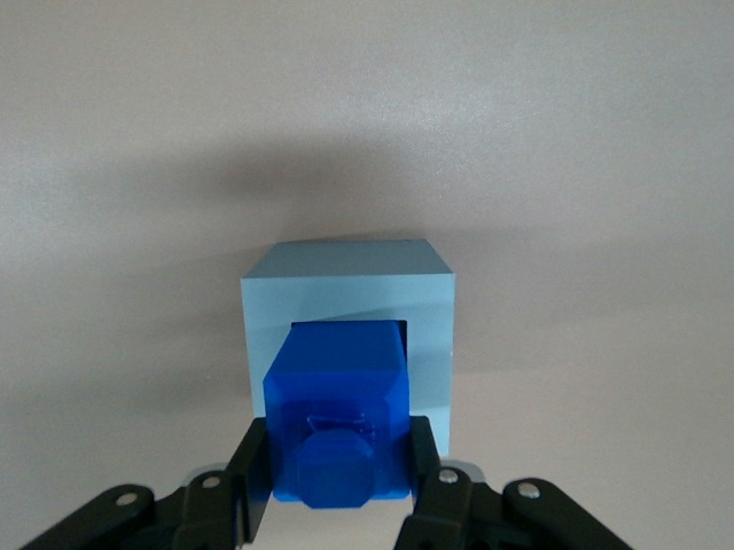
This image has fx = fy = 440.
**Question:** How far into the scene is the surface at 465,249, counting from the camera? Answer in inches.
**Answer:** Looks like 10.2 inches.

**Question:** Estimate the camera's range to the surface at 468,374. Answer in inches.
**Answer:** It's about 11.0 inches away.

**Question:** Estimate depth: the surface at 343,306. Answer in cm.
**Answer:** That's 18.6 centimetres.

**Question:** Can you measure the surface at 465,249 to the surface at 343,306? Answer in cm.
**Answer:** approx 10.2 centimetres

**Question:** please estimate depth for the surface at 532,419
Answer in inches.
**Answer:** Its depth is about 11.4 inches.

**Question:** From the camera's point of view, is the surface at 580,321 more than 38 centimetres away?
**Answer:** No.

